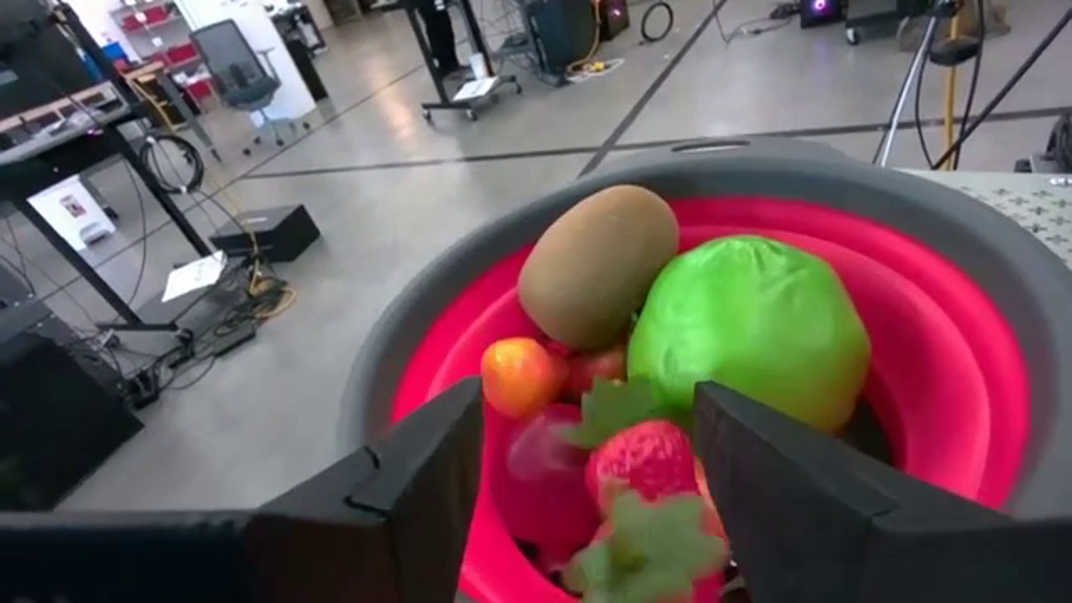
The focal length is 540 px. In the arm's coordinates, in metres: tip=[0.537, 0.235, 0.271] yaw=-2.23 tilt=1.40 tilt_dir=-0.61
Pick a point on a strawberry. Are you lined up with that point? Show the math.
Strawberry: at (645, 469)
Going straight down, the gripper lands at: (632, 531)
Error right in the image: about 0.006 m
Error up in the image: about 0.017 m
Image right, in the arm's axes = (cos(yaw), sin(yaw)) = (cos(-2.23), sin(-2.23)) = (-0.612, -0.790)
Image up, in the arm's axes = (-sin(yaw), cos(yaw)) = (0.790, -0.612)
Move = error right * image right + error up * image up = 0.006 * (-0.612, -0.790) + 0.017 * (0.790, -0.612) = (0.010, -0.015) m
New position = tip + move = (0.537, 0.235) + (0.010, -0.015) = (0.547, 0.220) m
Distance to move = sqrt(0.010^2 + (-0.015)^2) = 0.018 m
Lined up (within 0.02 m)? 0.018 < 0.02, so yes
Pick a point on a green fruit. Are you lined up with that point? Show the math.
Green fruit: at (756, 327)
Going straight down, the gripper lands at: (632, 531)
Error right in the image: about 0.046 m
Error up in the image: about 0.047 m
Image right, in the arm's axes = (cos(yaw), sin(yaw)) = (cos(-2.23), sin(-2.23)) = (-0.612, -0.790)
Image up, in the arm's axes = (-sin(yaw), cos(yaw)) = (0.790, -0.612)
Move = error right * image right + error up * image up = 0.046 * (-0.612, -0.790) + 0.047 * (0.790, -0.612) = (0.009, -0.065) m
New position = tip + move = (0.537, 0.235) + (0.009, -0.065) = (0.546, 0.170) m
Distance to move = sqrt(0.009^2 + (-0.065)^2) = 0.066 m
Lined up (within 0.02 m)? 0.066 >= 0.02, so no
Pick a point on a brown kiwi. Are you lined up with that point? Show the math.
Brown kiwi: at (597, 260)
Going straight down, the gripper lands at: (632, 531)
Error right in the image: about 0.006 m (measured parallel to the ground, though from here the point appears left of the landing spot)
Error up in the image: about 0.096 m
Image right, in the arm's axes = (cos(yaw), sin(yaw)) = (cos(-2.23), sin(-2.23)) = (-0.612, -0.790)
Image up, in the arm's axes = (-sin(yaw), cos(yaw)) = (0.790, -0.612)
Move = error right * image right + error up * image up = 0.006 * (-0.612, -0.790) + 0.096 * (0.790, -0.612) = (0.072, -0.063) m
New position = tip + move = (0.537, 0.235) + (0.072, -0.063) = (0.609, 0.172) m
Distance to move = sqrt(0.072^2 + (-0.063)^2) = 0.096 m
Lined up (within 0.02 m)? 0.096 >= 0.02, so no
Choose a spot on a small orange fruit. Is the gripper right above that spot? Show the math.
Small orange fruit: at (523, 376)
Going straight down, the gripper lands at: (632, 531)
Error right in the image: about -0.030 m
Error up in the image: about 0.072 m
Image right, in the arm's axes = (cos(yaw), sin(yaw)) = (cos(-2.23), sin(-2.23)) = (-0.612, -0.790)
Image up, in the arm's axes = (-sin(yaw), cos(yaw)) = (0.790, -0.612)
Move = error right * image right + error up * image up = -0.030 * (-0.612, -0.790) + 0.072 * (0.790, -0.612) = (0.075, -0.020) m
New position = tip + move = (0.537, 0.235) + (0.075, -0.020) = (0.612, 0.215) m
Distance to move = sqrt(0.075^2 + (-0.020)^2) = 0.078 m
Lined up (within 0.02 m)? 0.078 >= 0.02, so no
